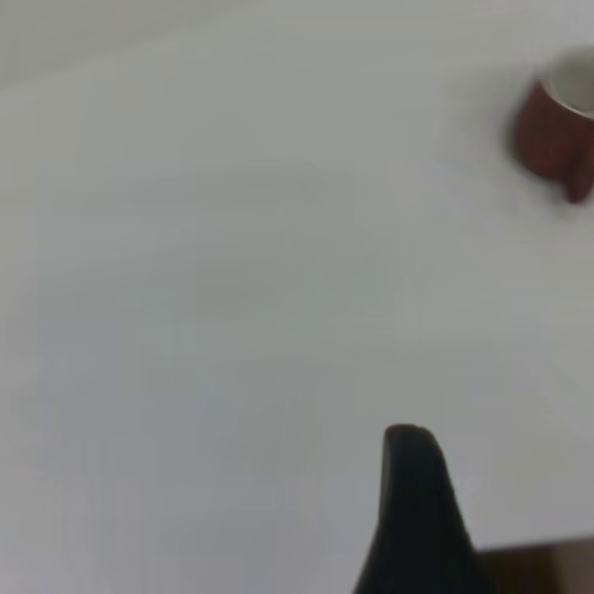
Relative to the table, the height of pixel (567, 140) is 8.0 cm.
